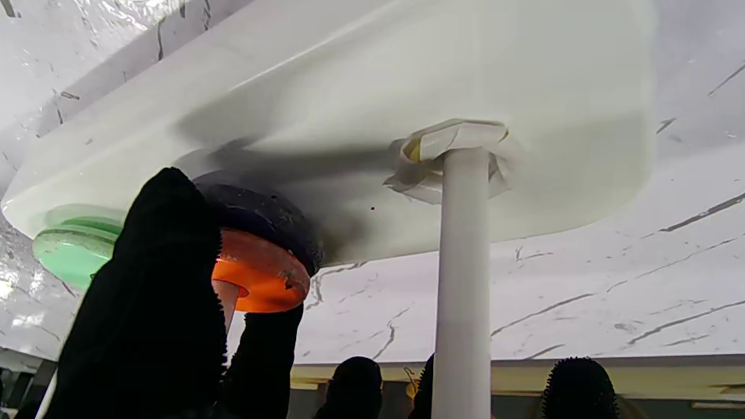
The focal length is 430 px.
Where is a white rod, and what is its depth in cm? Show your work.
Location: (460, 418)
Edge pixels: (437, 337), (489, 338)
Apparent size = sqrt((489 - 437)^2 + (338 - 337)^2) = 52 px
True size ≈ 1.0 cm
Depth = focal length * true size / apparent size = 430 * 1.0 / 52 = 8.3 cm
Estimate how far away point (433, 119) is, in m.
0.091
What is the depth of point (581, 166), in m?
0.097
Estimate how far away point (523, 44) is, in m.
0.074
